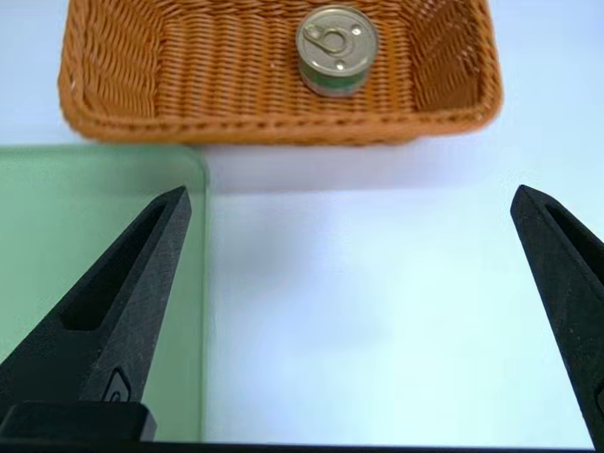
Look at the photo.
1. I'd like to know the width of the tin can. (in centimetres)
About 6.4 centimeters.
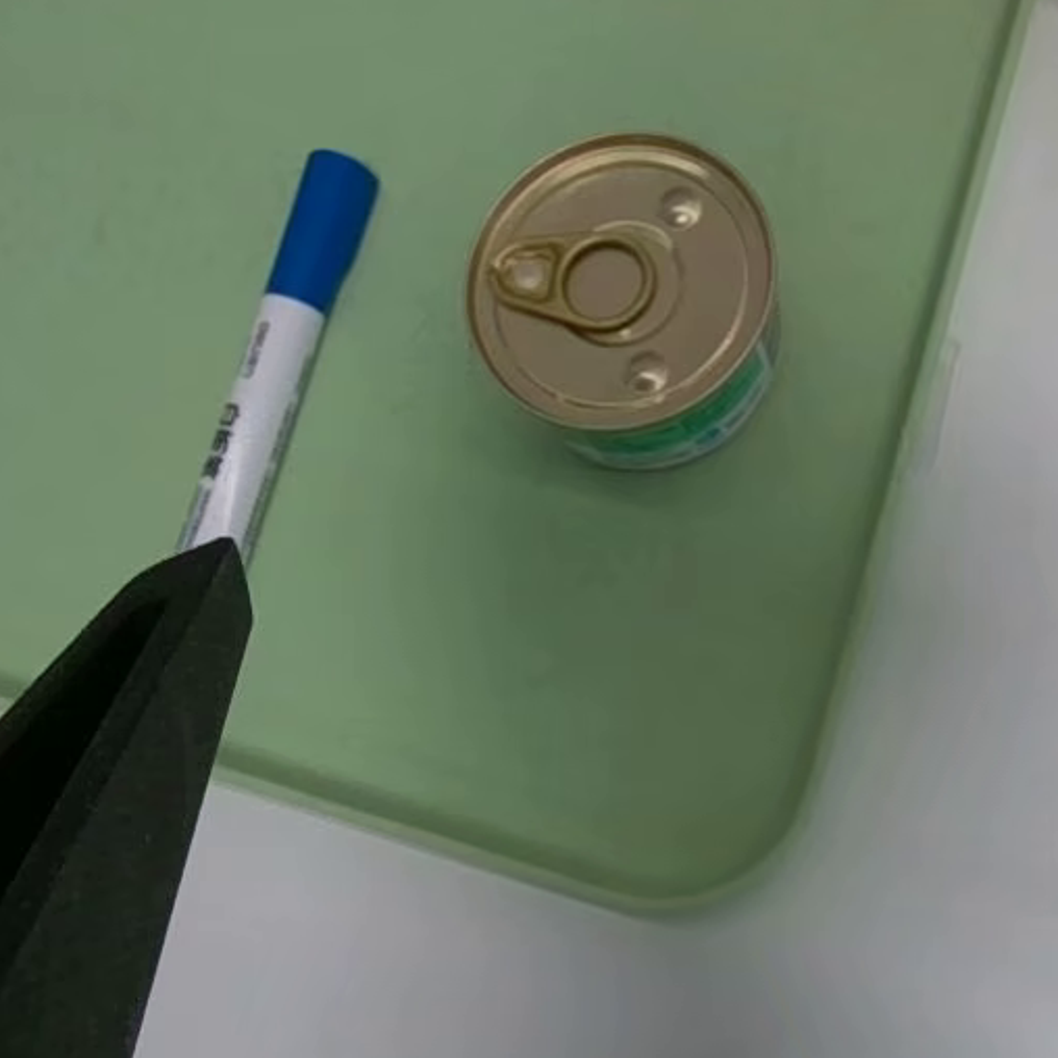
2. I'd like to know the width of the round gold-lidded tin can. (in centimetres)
About 6.6 centimeters.
